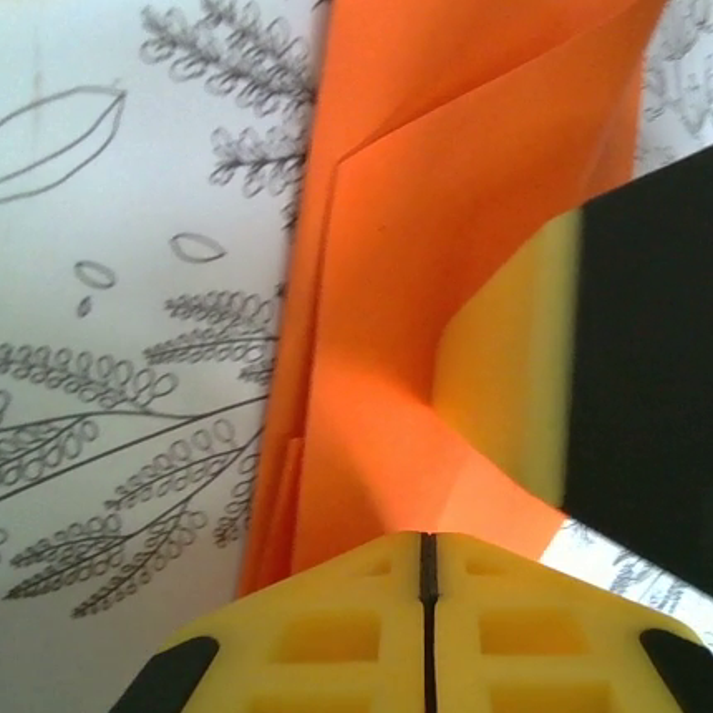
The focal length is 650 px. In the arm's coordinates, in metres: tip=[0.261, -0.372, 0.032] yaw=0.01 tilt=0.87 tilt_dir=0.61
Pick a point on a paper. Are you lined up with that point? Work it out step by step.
Paper: pixel (412, 259)
Going straight down, the gripper lands at: (429, 562)
Gap right in the image ≈ 0.008 m (measured parallel to the ground, though from here the point appears left of the landing spot)
Gap up in the image ≈ 0.046 m
Image right, in the arm's axes = (cos(yaw), sin(yaw)) = (cos(0.01), sin(0.01)) = (1.000, 0.010)
Image up, in the arm's axes = (-sin(yaw), cos(yaw)) = (-0.010, 1.000)
Move = gap right × image right + gap up × image up = 0.008 × (1.000, 0.010) + 0.046 × (-0.010, 1.000) = (0.008, 0.046) m
Target = tip + move = (0.261, -0.372) + (0.008, 0.046) = (0.269, -0.326) m
Distance to move = √(0.008² + 0.046²) = 0.047 m
Lined up (within 0.02 m)? 0.047 ≥ 0.02, so no
